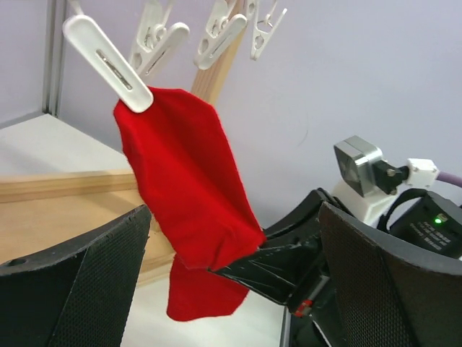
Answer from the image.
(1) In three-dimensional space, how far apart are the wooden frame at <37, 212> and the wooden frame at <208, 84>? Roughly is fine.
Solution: 0.37 meters
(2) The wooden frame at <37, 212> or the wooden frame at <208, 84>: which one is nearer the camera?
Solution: The wooden frame at <208, 84>
